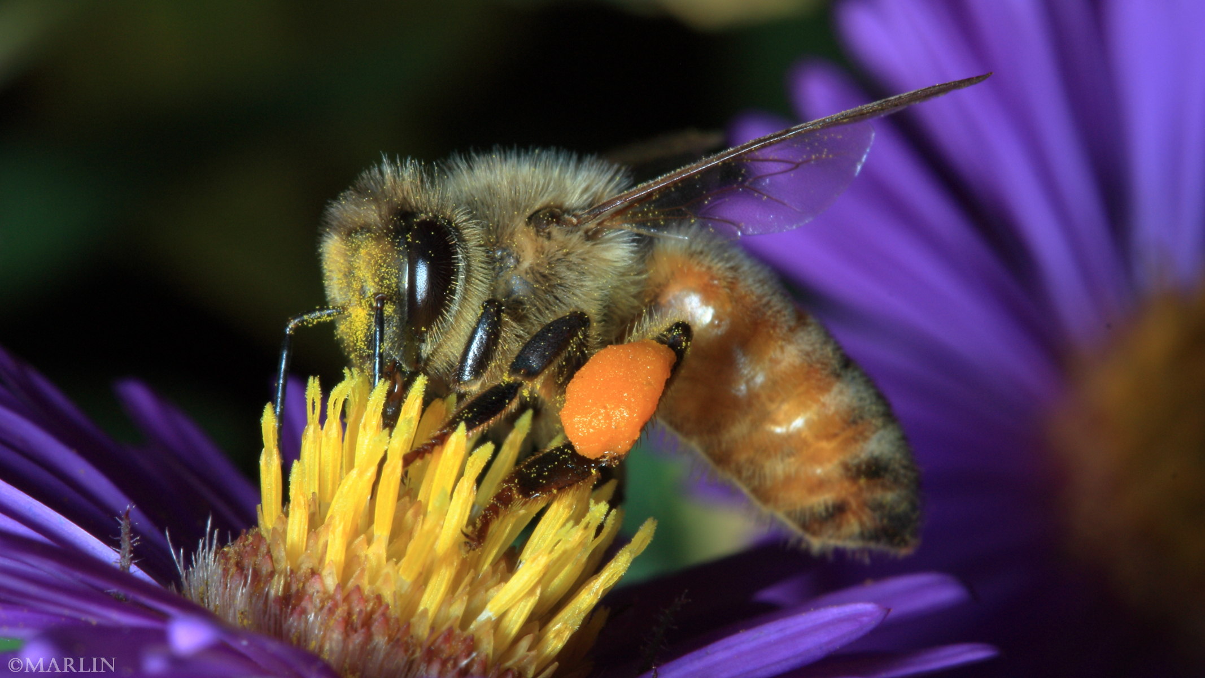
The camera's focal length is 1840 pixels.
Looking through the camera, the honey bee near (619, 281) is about 0.035 metres away.
